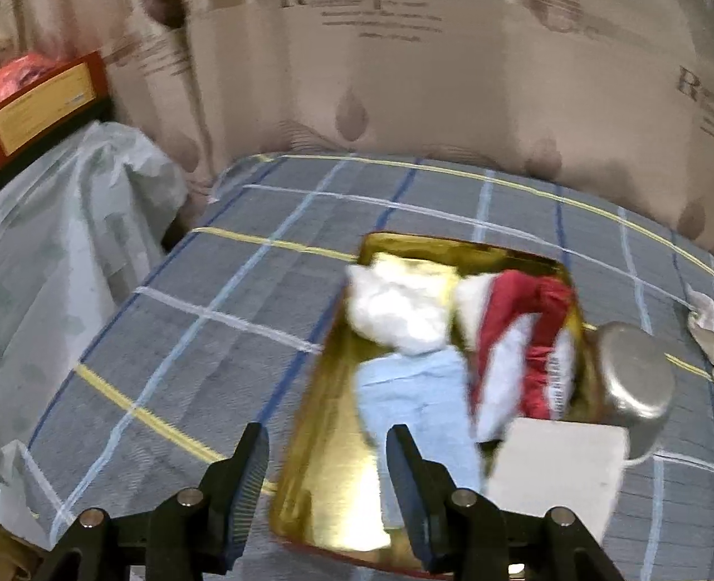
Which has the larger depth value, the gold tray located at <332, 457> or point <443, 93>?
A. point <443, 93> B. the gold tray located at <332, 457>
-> A.
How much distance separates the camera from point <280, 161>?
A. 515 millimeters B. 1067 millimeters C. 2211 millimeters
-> A.
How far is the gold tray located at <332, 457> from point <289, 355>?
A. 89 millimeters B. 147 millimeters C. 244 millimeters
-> A.
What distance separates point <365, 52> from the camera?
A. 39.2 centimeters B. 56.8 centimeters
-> A.
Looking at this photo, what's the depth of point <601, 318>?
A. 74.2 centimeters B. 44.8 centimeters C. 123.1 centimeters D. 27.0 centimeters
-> D.
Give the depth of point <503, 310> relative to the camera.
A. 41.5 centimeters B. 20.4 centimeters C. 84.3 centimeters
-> B.
